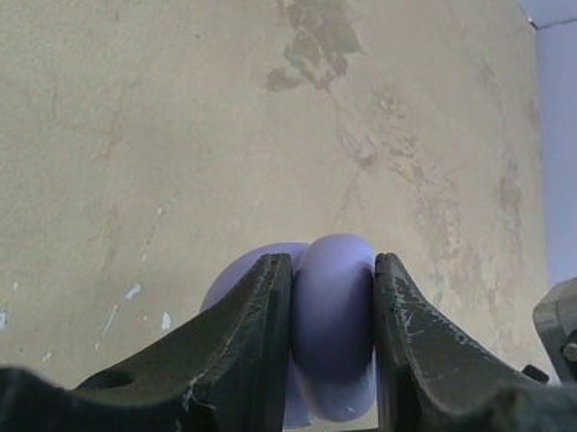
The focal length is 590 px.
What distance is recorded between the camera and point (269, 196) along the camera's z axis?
1.075 feet

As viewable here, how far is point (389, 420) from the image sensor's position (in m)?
0.089

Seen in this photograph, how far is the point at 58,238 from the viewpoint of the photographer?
23.2 centimetres

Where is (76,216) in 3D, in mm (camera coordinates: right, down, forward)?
(-80, 0, 238)

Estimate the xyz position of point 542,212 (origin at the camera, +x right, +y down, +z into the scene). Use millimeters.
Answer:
(349, -3, 777)

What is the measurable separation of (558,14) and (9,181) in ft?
2.761

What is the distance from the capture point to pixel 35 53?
229 mm

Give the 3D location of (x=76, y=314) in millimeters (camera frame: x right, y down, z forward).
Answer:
(-79, 37, 236)

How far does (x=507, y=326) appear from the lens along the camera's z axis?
0.617 meters

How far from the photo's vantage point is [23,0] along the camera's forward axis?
0.742 feet

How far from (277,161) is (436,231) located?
213 mm

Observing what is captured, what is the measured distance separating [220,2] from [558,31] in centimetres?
72.8

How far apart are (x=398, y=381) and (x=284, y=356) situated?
0.172ft

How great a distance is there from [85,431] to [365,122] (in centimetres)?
38.7

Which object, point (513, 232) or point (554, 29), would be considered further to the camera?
point (554, 29)

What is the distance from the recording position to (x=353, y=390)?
0.138 metres

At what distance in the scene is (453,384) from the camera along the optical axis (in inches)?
2.83

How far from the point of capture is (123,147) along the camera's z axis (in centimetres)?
25.7

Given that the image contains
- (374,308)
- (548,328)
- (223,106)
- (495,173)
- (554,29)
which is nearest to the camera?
(374,308)

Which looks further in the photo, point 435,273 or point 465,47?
point 465,47

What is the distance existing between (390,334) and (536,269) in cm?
69.6

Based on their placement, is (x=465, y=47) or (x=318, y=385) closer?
(x=318, y=385)

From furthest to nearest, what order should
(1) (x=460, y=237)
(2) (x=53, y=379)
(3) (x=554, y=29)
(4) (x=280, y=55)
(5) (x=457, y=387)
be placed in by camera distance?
(3) (x=554, y=29), (1) (x=460, y=237), (4) (x=280, y=55), (2) (x=53, y=379), (5) (x=457, y=387)
